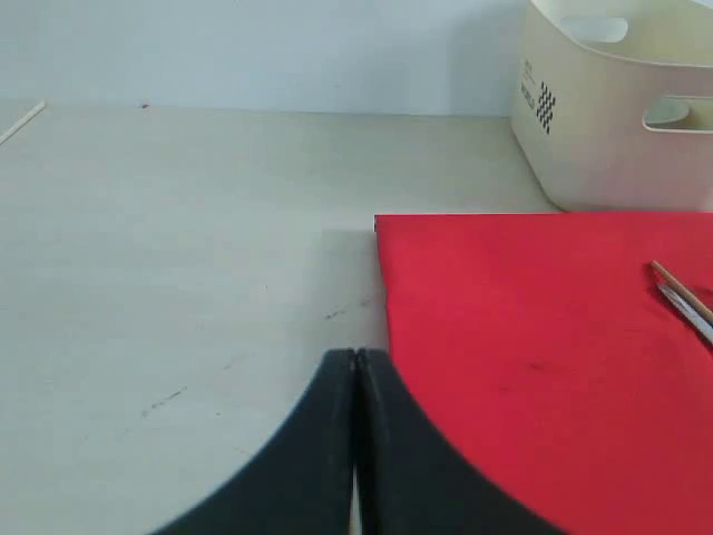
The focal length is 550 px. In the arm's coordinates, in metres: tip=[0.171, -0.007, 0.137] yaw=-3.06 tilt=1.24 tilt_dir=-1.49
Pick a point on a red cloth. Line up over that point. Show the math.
Red cloth: at (540, 350)
Where the gripper would land: below the picture
Offset right in the picture ≈ 0.118 m
Offset up in the picture ≈ 0.152 m
Picture right, in the arm's axes = (cos(yaw), sin(yaw)) = (cos(-3.06), sin(-3.06)) = (-0.997, -0.082)
Picture up, in the arm's axes = (-sin(yaw), cos(yaw)) = (0.082, -0.997)
Move = offset right × picture right + offset up × picture up = 0.118 × (-0.997, -0.082) + 0.152 × (0.082, -0.997) = (-0.105, -0.161) m
Target = tip + move = (0.171, -0.007) + (-0.105, -0.161) = (0.066, -0.168) m
Distance to move = √((-0.105)² + (-0.161)²) = 0.192 m
Lined up before the move (within 0.02 m)? 0.192 ≥ 0.02, so no
